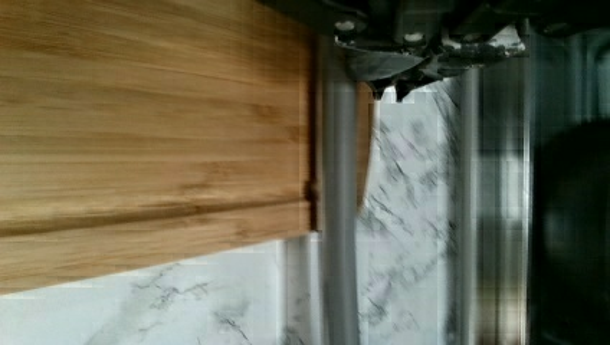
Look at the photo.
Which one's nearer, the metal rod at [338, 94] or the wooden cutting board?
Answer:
wooden cutting board
